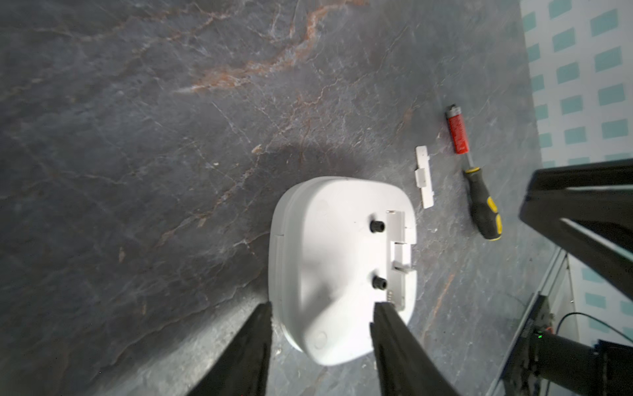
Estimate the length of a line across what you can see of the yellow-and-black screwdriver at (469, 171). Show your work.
Actual size ~ 15.2 cm
Edges: (447, 111), (495, 240)
Size in pixels = sqrt((495 - 447)**2 + (240 - 111)**2) = 138 px
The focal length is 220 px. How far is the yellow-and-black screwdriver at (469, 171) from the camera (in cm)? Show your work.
Depth = focal length * actual size / size in pixels = 220 * 15.2 / 138 = 24.2 cm
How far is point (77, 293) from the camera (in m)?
0.089
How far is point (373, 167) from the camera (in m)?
0.184
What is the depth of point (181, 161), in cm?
11.0
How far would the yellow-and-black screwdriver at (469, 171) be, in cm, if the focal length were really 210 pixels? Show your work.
Depth = focal length * actual size / size in pixels = 210 * 15.2 / 138 = 23.1 cm
